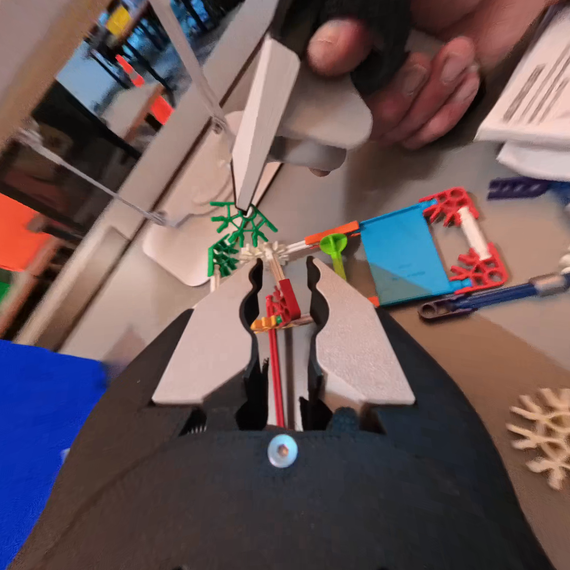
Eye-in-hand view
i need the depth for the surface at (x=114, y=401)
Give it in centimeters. 6.2 centimeters or so.
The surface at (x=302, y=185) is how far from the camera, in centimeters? Maybe 22.1 centimeters.
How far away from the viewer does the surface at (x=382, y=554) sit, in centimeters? I'd say 3.7 centimeters.
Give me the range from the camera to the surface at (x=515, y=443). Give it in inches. 4.0 inches from the camera.
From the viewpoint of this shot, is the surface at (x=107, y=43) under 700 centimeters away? Yes.
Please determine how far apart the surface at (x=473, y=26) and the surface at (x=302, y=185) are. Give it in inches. I get 5.2 inches.
